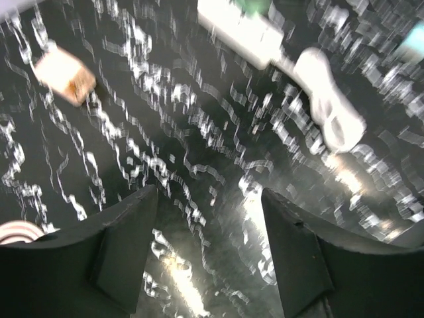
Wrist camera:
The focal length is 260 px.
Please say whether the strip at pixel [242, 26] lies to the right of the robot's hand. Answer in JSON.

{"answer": true}

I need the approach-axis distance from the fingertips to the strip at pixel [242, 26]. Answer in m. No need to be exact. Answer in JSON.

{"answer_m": 0.37}

